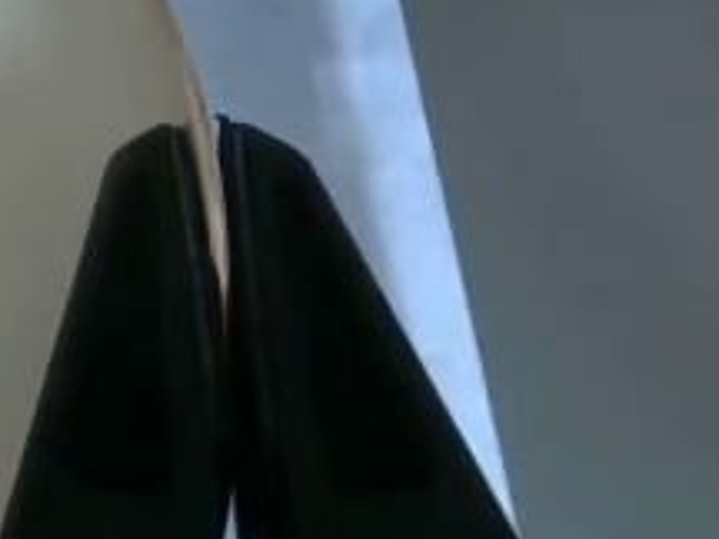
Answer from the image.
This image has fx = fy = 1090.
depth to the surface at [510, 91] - 0.533 m
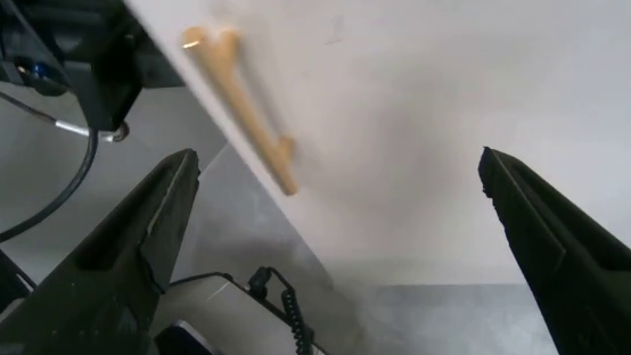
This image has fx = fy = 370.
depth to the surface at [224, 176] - 1.015 m
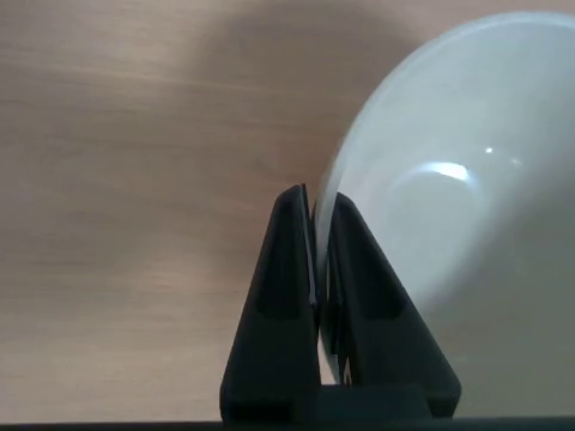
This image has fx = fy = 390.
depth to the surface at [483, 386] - 0.156 m
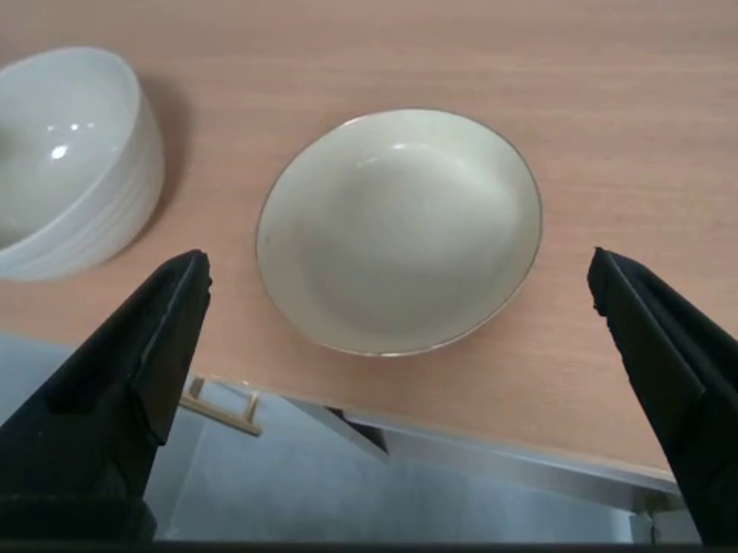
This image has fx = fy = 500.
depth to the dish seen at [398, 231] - 0.274 m
